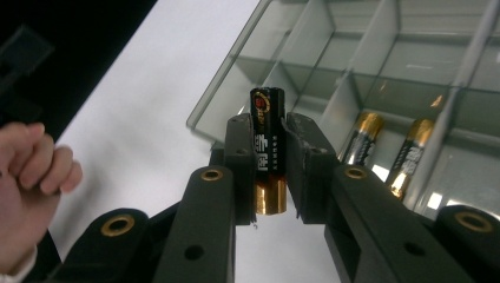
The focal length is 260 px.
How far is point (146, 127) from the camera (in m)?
0.292
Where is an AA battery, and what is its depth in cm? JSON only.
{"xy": [265, 97], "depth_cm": 10.0}
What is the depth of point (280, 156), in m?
0.099
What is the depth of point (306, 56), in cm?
18.8
